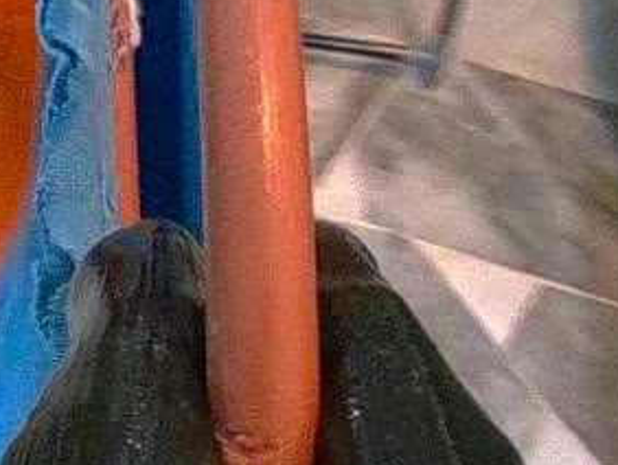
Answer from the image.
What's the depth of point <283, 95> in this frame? 7.2 centimeters.
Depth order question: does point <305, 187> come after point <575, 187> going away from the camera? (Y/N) N.
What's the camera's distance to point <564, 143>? 110.4 centimeters.
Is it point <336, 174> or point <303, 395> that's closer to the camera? Point <303, 395>.
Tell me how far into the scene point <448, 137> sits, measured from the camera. 108.5 centimeters.
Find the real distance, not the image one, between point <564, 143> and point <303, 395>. 108.4 centimeters.
